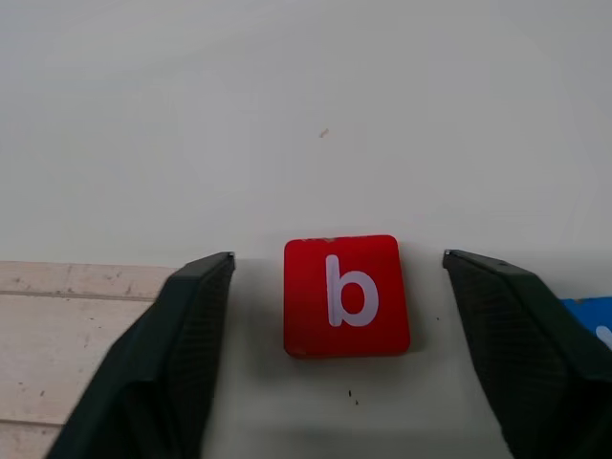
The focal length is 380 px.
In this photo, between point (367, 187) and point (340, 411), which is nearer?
point (340, 411)

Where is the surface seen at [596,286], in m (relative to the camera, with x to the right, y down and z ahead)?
(0.088, 0.017, 0.112)

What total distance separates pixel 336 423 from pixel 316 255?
4.6cm

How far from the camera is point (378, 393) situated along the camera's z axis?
0.10 meters

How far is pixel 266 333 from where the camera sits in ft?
0.37

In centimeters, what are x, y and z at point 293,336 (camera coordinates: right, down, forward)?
(-0.2, 2.9, 10.1)

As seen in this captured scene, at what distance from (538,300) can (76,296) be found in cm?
13.1

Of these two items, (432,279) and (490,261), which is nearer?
(490,261)

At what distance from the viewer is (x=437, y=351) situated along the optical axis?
4.25 inches

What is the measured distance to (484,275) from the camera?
83 mm

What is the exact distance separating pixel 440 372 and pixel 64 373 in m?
0.11

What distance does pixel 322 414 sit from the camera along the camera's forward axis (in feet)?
0.34

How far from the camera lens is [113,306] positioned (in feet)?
0.40

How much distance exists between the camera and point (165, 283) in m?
0.08

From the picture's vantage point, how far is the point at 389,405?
0.337ft

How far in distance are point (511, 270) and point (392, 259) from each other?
34mm
